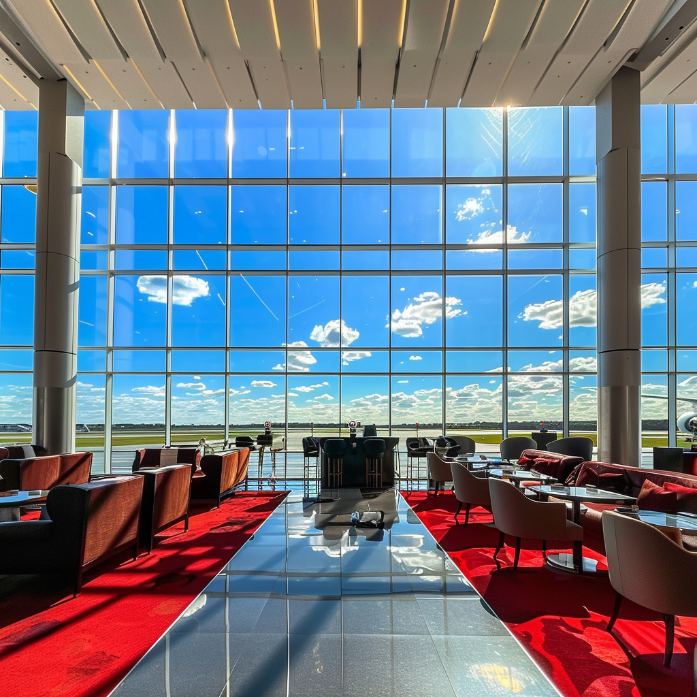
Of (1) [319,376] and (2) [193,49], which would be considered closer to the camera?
(2) [193,49]

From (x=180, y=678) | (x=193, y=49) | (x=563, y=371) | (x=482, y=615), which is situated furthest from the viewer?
(x=563, y=371)

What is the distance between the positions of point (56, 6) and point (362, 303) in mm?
7365

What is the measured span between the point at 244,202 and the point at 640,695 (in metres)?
10.3

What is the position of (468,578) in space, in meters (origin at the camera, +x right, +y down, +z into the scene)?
(1.00, 1.92, 3.92)

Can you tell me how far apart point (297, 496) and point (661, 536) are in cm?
600

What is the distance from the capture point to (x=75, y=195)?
8.15 m

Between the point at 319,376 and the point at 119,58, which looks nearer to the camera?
the point at 119,58

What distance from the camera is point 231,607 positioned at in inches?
129

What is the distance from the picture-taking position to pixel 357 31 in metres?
6.64

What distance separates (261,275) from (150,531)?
21.9ft

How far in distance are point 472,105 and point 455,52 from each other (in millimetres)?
1554

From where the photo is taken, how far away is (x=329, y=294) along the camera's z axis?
10.7 m

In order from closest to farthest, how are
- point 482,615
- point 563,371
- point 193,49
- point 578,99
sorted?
point 482,615
point 193,49
point 578,99
point 563,371

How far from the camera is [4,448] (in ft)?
22.4

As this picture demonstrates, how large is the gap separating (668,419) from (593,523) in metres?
6.84

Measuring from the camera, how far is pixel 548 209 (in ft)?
33.9

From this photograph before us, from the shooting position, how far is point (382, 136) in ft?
34.6

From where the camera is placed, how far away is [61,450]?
25.9 feet

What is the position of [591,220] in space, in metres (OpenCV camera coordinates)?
(5.31, -2.79, 10.26)

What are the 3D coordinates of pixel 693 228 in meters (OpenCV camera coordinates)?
(7.38, -2.56, 10.02)

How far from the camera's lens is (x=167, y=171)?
34.4 ft

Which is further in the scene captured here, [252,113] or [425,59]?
[252,113]
